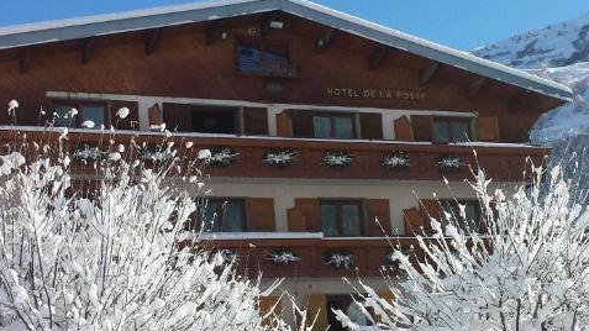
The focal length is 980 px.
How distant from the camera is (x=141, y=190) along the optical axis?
16.2 metres

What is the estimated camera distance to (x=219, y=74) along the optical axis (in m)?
26.5

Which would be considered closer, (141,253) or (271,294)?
(141,253)

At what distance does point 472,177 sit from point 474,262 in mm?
8664

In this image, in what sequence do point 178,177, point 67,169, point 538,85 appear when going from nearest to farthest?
point 67,169 < point 178,177 < point 538,85

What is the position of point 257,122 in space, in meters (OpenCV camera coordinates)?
(-0.96, -1.13, 26.45)

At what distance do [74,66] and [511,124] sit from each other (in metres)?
12.5

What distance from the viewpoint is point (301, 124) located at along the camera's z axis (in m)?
26.9

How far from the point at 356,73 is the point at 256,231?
5.89m

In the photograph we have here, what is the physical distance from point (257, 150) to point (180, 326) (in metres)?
11.6

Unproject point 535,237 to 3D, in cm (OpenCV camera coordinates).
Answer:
(402, 120, 1606)

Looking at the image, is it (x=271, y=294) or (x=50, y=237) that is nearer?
(x=50, y=237)

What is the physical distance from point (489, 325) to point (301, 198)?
10.7 meters

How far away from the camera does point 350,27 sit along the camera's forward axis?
87.6 feet

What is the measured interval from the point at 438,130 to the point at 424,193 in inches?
93.1

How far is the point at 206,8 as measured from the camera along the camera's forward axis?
83.9 feet

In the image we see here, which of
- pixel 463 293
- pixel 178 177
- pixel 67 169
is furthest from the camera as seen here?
pixel 178 177

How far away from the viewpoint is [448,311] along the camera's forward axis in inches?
638

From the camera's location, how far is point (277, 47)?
89.7 feet

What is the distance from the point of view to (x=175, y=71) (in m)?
26.1

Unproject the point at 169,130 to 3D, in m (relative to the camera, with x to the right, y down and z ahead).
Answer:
(-3.04, -0.86, 24.72)

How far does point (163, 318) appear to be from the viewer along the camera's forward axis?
13244 millimetres

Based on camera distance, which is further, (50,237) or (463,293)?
(463,293)
